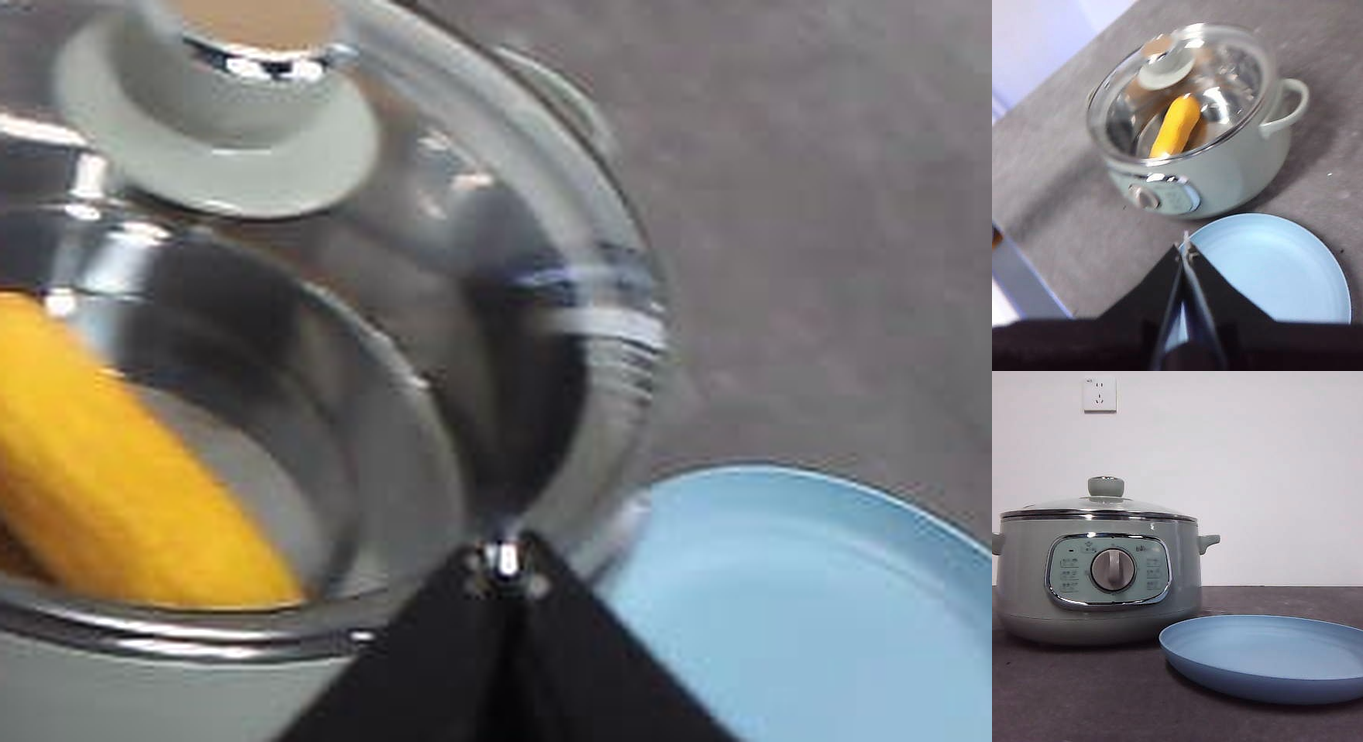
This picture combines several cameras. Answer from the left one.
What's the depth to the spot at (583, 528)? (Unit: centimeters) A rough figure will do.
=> About 35 centimeters
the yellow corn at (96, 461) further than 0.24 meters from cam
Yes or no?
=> Yes
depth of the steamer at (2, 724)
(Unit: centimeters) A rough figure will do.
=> About 30 centimeters
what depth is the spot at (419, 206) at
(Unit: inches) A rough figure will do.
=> About 18 inches
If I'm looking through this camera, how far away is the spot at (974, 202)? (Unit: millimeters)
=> About 756 millimeters
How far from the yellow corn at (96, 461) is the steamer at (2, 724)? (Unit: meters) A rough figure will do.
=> About 0.09 meters
